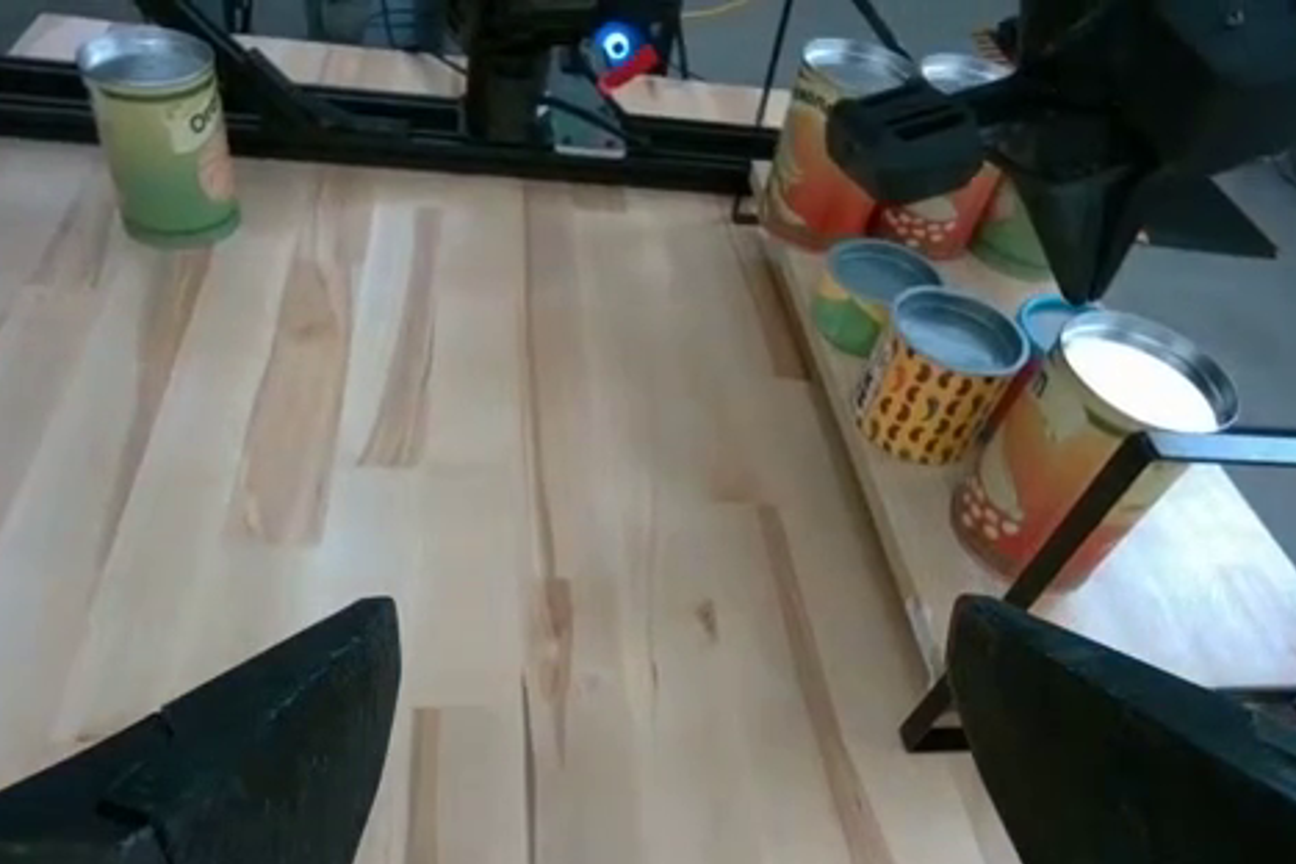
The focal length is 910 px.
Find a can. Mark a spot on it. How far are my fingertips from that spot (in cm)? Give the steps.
Where the fingertips would meet: pixel (697, 647), depth ≈ 10.9 cm
Can: pixel (148, 65), depth ≈ 47.9 cm
Forward = object depth - fingertip depth = 47.9 - 10.9 = 37.0 cm
Right of the fingertips ≈ -25.8 cm
Down from the fingertips ≈ -24.8 cm
Distance = sqrt(forward^2 + right^2 + down^2) = sqrt(37.0^2 + (-25.8)^2 + (-24.8)^2) = 51.5 cm
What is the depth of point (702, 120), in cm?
69.2
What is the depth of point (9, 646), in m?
0.350
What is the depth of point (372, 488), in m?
0.430
